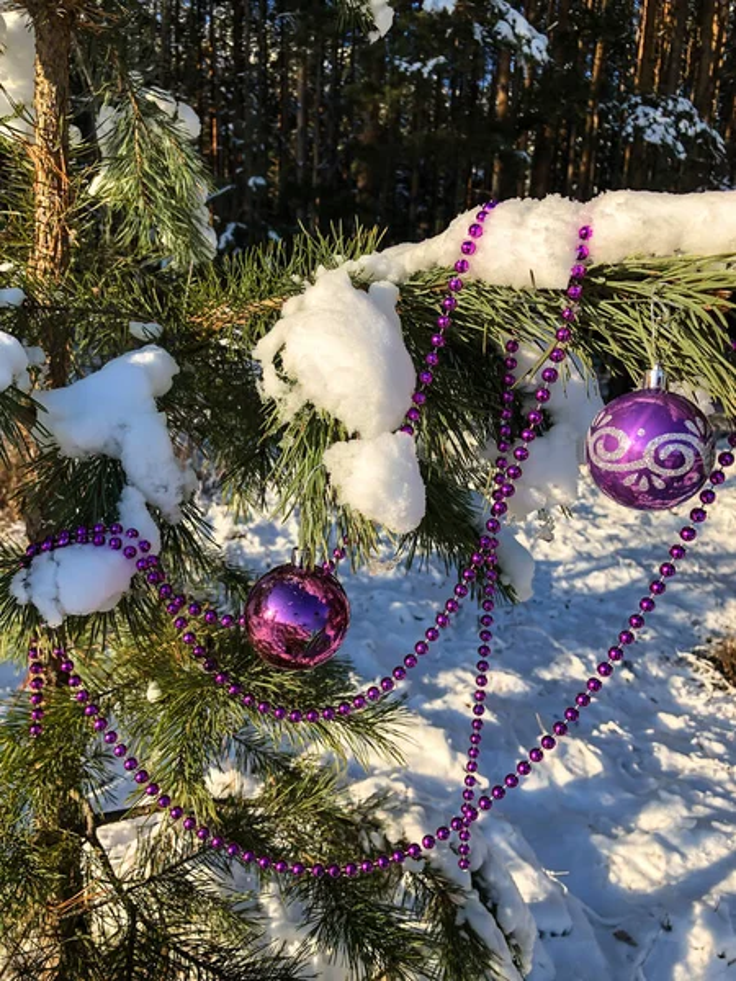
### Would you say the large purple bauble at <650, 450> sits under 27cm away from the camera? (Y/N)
N

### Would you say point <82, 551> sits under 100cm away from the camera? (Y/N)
Y

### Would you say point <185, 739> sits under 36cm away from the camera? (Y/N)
N

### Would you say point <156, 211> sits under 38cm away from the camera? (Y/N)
N

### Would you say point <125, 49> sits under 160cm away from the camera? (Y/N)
Y

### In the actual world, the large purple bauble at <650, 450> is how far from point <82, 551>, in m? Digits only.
0.381

